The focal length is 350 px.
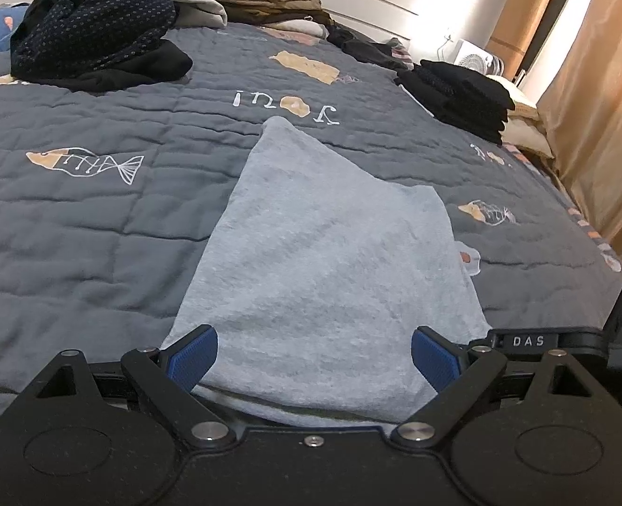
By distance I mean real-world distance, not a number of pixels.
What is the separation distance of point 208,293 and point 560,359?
7.99 inches

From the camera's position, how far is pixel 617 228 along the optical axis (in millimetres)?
1054

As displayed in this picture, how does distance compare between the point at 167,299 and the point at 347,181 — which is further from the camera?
the point at 347,181

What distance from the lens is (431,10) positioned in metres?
1.619

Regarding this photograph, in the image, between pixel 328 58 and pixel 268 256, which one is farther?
pixel 328 58

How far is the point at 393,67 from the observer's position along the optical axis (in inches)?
50.90

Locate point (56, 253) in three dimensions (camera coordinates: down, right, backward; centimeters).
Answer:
(0.2, -19.5, -21.9)

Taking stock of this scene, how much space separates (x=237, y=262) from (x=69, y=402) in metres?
0.194

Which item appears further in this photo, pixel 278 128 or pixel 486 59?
pixel 486 59

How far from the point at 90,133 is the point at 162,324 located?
0.280 meters

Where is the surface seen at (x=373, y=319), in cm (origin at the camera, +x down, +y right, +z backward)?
(4.8, 4.6, -25.2)

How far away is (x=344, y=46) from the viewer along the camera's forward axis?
50.88 inches

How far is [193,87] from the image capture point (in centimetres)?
53.4

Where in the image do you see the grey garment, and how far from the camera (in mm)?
(319,263), 272 mm

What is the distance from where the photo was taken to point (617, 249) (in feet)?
3.540

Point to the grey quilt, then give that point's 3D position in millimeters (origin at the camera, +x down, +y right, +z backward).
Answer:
[69,226], at (-21, -201, -243)

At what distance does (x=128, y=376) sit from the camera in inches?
3.08

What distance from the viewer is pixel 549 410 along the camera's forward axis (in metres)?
0.055

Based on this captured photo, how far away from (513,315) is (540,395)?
32.7 centimetres
